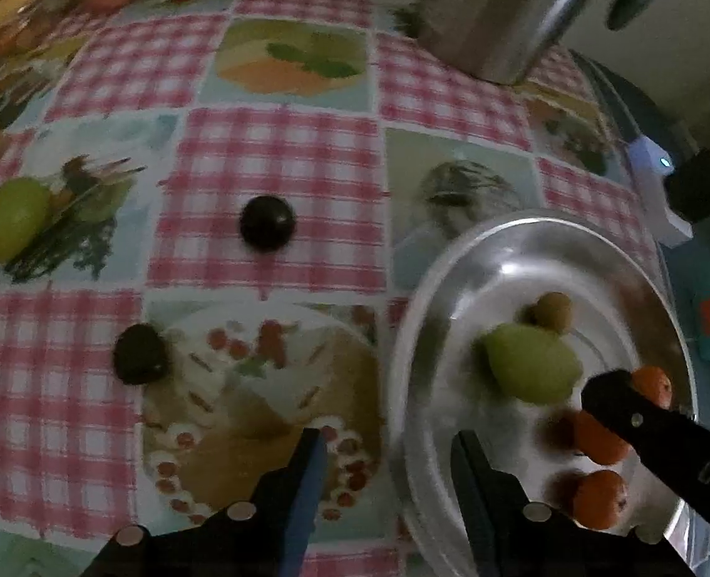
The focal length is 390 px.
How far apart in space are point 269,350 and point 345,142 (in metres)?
0.13

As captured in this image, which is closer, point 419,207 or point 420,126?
point 419,207

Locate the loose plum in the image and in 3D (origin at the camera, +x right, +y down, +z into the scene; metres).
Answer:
(141, 354), at (-0.091, 0.025, 0.143)

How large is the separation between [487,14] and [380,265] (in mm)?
226

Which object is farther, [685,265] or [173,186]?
[685,265]

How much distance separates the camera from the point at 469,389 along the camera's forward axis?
186 millimetres

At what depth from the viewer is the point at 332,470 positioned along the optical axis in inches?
6.31

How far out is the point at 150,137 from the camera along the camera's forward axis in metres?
0.20

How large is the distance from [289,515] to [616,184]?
1.181 ft

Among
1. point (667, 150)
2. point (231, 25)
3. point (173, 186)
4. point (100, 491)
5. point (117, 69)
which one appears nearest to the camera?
point (100, 491)

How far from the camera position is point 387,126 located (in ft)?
0.78

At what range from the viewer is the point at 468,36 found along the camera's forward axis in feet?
0.84

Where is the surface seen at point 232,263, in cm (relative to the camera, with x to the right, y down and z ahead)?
(-6.1, -1.3, 18.4)

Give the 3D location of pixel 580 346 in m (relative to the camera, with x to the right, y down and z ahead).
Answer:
(0.142, 0.034, 0.213)

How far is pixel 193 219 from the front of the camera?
18.8 cm

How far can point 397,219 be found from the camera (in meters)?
0.21

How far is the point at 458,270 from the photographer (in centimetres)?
18.1

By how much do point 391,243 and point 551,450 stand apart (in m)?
0.15
